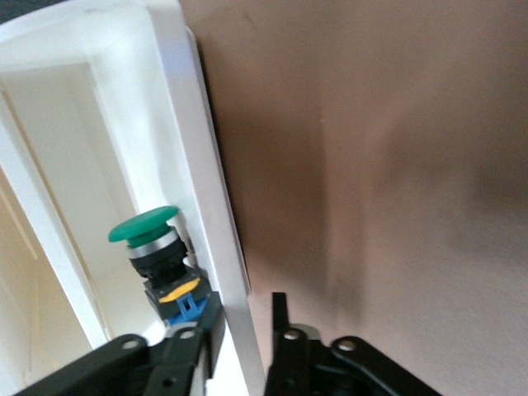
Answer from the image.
Can you see if the button @ [157, 247] is left of the fingertips? Answer yes or no. Write "none" for anything that's not in the picture.
yes
